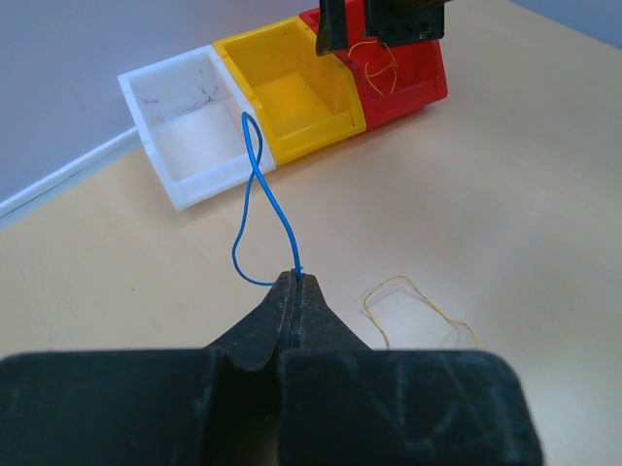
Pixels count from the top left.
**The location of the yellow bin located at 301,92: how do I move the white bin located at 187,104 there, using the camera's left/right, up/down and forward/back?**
Right 15.3 cm, up 2.2 cm and forward 1.8 cm

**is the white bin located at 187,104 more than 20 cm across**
No

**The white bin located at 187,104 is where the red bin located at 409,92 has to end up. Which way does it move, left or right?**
Left

